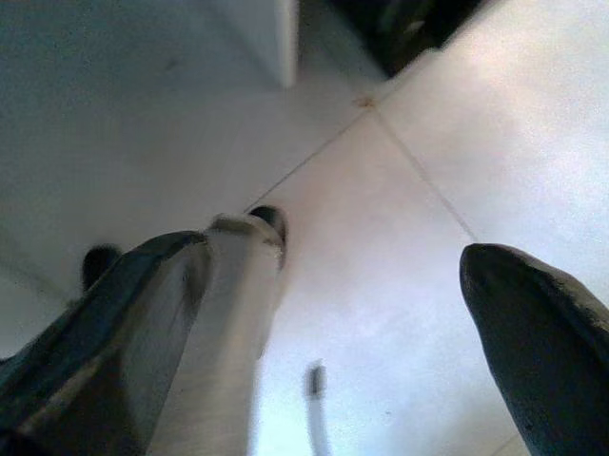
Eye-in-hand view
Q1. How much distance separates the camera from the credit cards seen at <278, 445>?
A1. I can't find the credit cards in this picture.

Q2. Could you estimate how far the pale tiled floor seen at <400, 237> is from the camera?
A2. 60.4 cm

